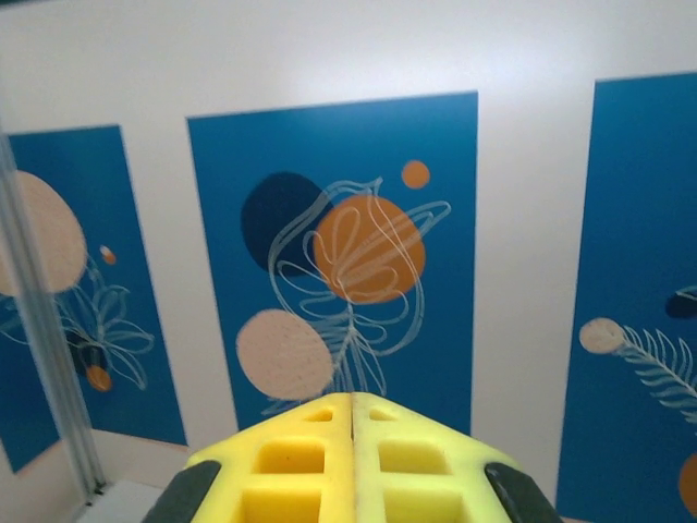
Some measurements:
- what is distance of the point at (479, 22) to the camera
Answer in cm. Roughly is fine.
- Approximately 48 centimeters.
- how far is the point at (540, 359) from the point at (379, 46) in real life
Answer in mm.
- 458 millimeters or so.
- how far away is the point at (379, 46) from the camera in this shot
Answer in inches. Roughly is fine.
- 21 inches from the camera.
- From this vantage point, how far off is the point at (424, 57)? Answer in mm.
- Its depth is about 510 millimeters.
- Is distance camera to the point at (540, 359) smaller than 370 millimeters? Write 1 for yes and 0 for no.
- 0
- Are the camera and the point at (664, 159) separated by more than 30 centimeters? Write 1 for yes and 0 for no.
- 1
